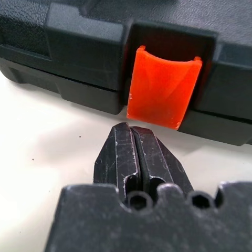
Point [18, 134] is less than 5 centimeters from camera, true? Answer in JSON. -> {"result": false}
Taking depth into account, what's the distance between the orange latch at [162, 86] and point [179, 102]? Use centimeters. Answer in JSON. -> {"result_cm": 1.1}
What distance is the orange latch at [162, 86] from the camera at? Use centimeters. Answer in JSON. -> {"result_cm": 9.2}
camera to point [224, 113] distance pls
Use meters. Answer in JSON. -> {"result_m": 0.098}
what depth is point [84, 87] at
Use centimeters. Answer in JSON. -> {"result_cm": 11.3}
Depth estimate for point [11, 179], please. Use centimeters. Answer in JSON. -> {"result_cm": 10.5}
